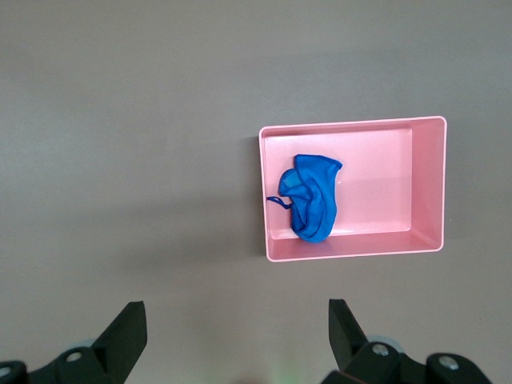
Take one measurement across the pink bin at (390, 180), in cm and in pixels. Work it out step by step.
Physical size: about 33.7 cm
Edges: (263, 194), (444, 183)
Size in pixels = sqrt((444 - 263)^2 + (194 - 183)^2) = 181 px
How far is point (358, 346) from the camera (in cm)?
11.3
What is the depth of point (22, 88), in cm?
61.7
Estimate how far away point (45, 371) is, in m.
0.104
